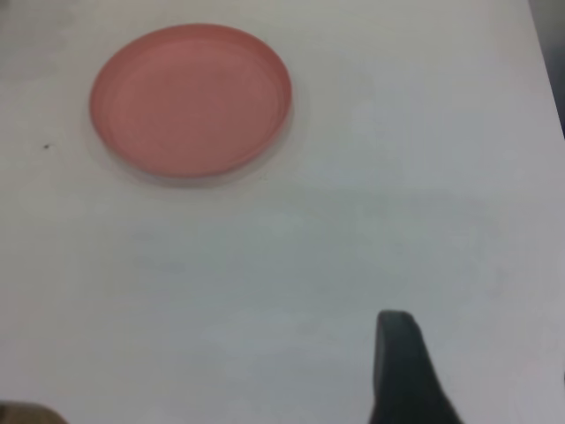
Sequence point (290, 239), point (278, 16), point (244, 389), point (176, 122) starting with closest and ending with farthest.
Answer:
point (244, 389), point (290, 239), point (176, 122), point (278, 16)

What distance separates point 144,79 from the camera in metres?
0.57

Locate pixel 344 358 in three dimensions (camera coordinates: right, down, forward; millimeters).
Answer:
(53, 113, 428)

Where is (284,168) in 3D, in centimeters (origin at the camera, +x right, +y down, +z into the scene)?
(0.7, -4.7, 52.0)

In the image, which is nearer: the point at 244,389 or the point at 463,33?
the point at 244,389

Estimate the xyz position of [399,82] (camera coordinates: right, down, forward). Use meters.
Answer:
(0.129, -0.143, 0.574)

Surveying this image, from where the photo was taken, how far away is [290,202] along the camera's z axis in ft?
1.64

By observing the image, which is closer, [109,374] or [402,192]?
[109,374]

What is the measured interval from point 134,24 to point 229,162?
23.3 cm

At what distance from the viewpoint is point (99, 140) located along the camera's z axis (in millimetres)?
540

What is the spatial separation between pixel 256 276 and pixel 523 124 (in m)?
0.31

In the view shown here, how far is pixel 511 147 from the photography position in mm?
529

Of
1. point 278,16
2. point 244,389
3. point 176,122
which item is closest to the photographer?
point 244,389

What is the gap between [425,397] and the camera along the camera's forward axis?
90mm

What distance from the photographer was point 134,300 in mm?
454

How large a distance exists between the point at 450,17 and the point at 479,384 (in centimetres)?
41.6

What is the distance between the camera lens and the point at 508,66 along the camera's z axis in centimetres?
58.4

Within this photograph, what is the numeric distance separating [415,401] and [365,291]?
0.37 metres

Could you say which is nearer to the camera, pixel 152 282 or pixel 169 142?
pixel 152 282

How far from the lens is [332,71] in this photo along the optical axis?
0.58 m

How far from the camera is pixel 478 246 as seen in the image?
0.48 m

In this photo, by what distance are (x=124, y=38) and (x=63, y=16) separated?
0.09 meters

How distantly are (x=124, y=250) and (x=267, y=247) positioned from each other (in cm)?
12.7
